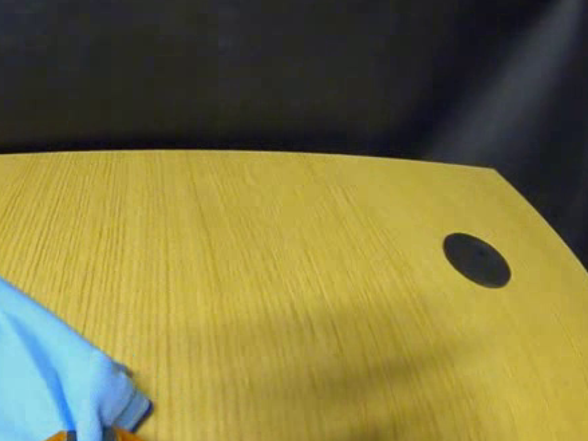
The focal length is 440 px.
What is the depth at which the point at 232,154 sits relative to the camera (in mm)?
320

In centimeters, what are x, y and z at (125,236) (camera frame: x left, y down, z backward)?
(9.0, 1.0, -21.6)

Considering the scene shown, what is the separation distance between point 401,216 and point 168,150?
0.18m

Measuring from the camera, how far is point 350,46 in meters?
0.33

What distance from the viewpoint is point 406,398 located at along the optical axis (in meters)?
0.17

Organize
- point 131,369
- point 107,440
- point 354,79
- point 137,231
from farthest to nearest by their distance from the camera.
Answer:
point 354,79 > point 137,231 > point 131,369 > point 107,440

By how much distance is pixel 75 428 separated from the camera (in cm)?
11.9

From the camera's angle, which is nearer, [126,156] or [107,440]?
[107,440]

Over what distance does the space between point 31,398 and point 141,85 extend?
0.819ft

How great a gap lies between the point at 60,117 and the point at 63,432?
0.26 metres

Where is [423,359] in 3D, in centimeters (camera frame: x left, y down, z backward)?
(-7.0, 7.1, -19.5)

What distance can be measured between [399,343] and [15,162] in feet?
0.92

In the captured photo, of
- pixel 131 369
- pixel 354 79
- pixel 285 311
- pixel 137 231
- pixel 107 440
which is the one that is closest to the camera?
pixel 107 440

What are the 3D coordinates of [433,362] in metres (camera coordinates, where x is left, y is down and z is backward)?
(-0.076, 0.072, -0.195)

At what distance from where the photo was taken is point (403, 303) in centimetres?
22.4

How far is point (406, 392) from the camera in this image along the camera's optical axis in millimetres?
177

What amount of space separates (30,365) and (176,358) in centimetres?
6.1

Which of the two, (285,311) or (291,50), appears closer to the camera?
(285,311)

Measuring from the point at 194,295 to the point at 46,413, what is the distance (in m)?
0.09

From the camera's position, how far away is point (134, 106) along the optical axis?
0.965ft

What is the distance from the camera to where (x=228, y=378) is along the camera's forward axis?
16.0 cm

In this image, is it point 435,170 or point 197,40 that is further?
point 435,170

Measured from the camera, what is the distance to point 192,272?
205mm
